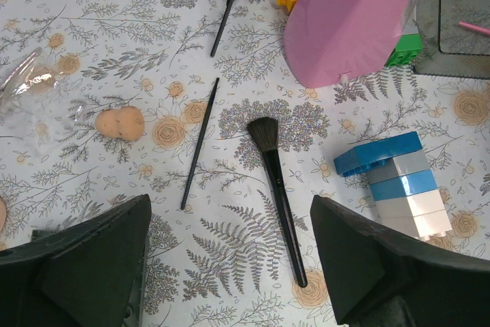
**Question:** Which is safer from a crop that removes the bottom part of the photo, the thin black pencil at pixel [212, 97] or the green block at pixel [408, 47]?
**Answer:** the green block

**Question:** Which way, right or left in the camera's view, would the thin black pencil at pixel [212, 97] move if kicked on the side turned away from the green block at pixel [408, 47]?
**Answer:** right

**Question:** Moving the green block at pixel [408, 47] the least distance sideways to touch a side border, which border, left or right, would it touch?
**Answer:** right

